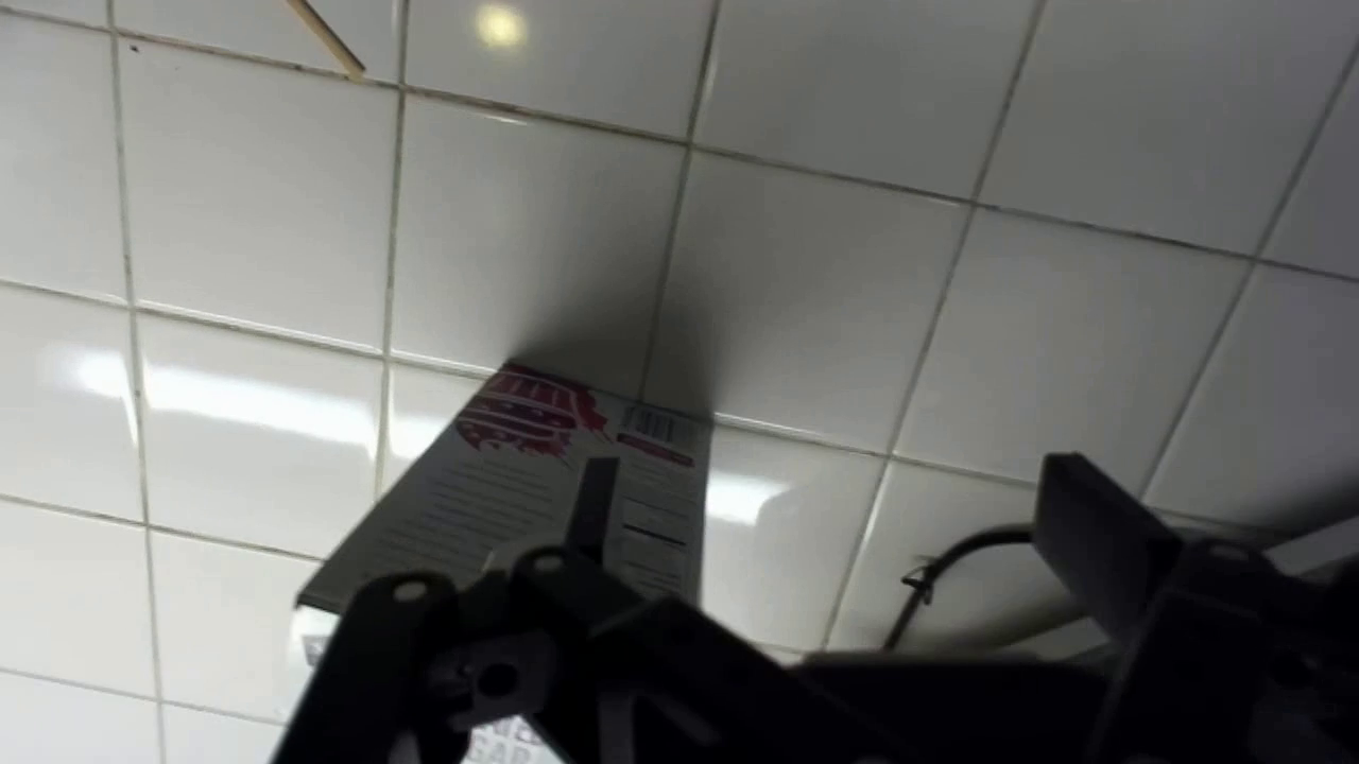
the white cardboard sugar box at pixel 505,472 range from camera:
25.4 cm
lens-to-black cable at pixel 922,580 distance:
36.1 cm
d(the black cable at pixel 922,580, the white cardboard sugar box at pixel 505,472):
20.9 cm
